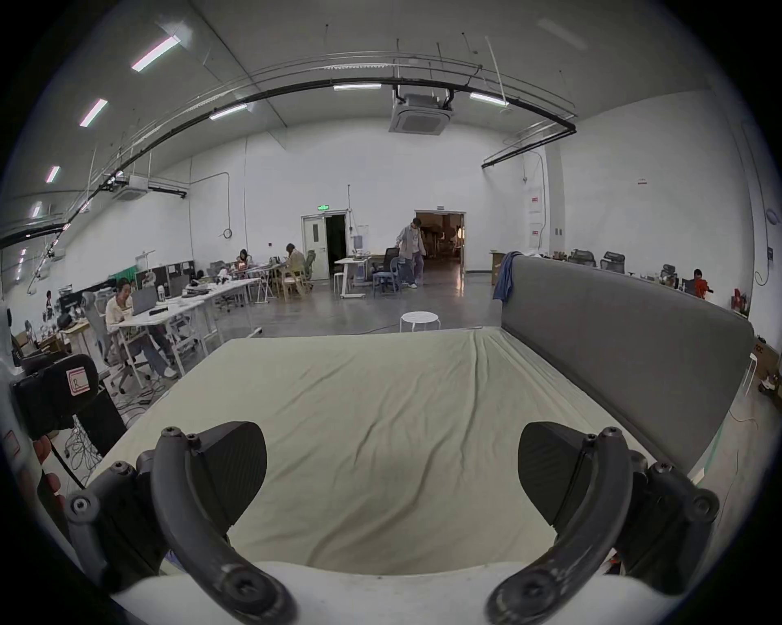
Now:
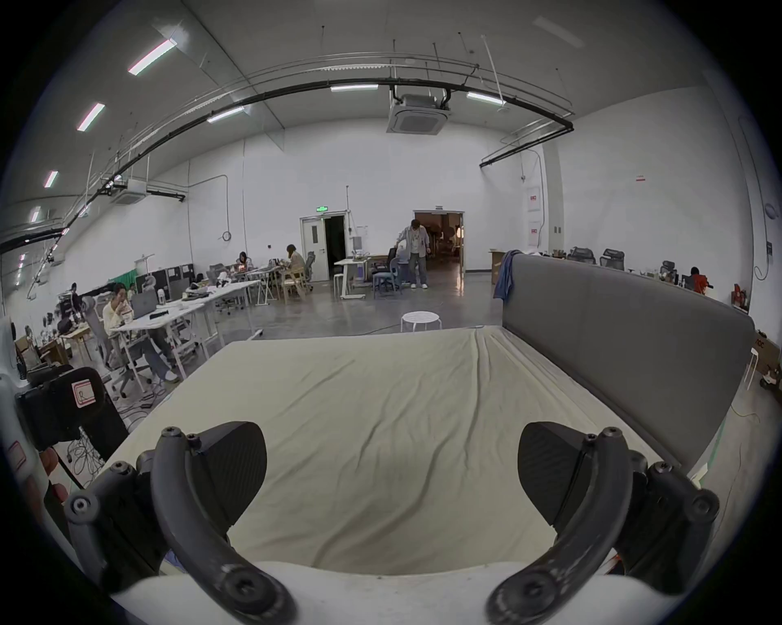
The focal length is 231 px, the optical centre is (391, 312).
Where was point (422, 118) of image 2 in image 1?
[425, 118]
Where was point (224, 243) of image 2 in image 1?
[225, 241]
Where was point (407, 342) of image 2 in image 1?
[405, 341]
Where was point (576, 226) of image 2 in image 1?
[577, 229]
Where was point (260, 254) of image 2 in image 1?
[261, 252]
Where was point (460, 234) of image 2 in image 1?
[460, 235]
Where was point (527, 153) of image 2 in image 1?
[529, 155]
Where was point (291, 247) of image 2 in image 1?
[290, 246]
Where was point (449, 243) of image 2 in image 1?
[450, 243]
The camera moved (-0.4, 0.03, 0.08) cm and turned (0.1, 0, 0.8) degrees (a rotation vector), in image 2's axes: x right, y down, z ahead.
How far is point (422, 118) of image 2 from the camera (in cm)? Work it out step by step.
Same point in image 1: (425, 118)
Lens distortion: too large to triangulate
Depth ≈ 301.9 cm
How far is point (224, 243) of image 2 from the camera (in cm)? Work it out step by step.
Same point in image 1: (225, 241)
Lens distortion: too large to triangulate
Depth ≈ 623.9 cm
